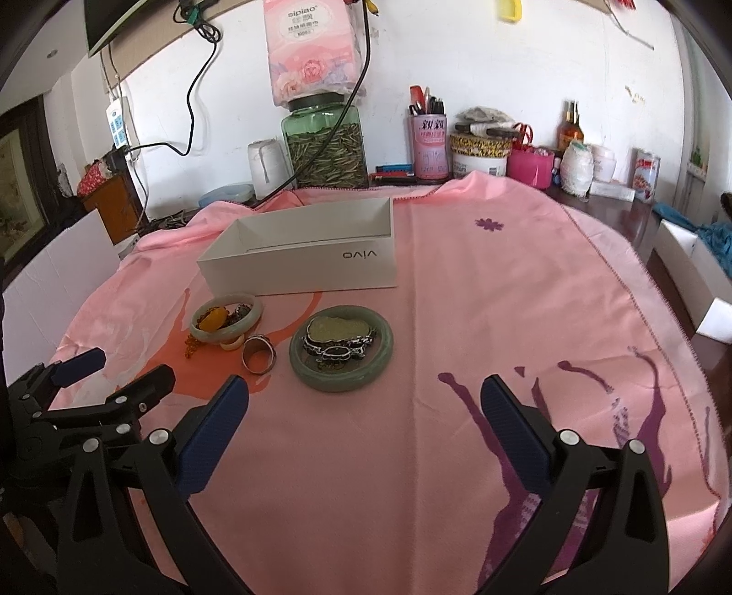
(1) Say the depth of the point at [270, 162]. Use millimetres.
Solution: 452 mm or so.
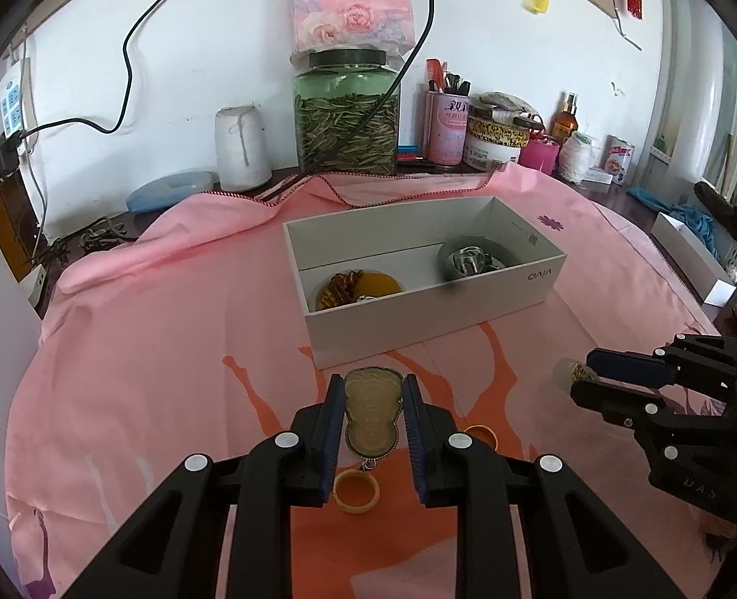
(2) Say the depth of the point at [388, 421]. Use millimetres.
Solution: 110 mm or so.
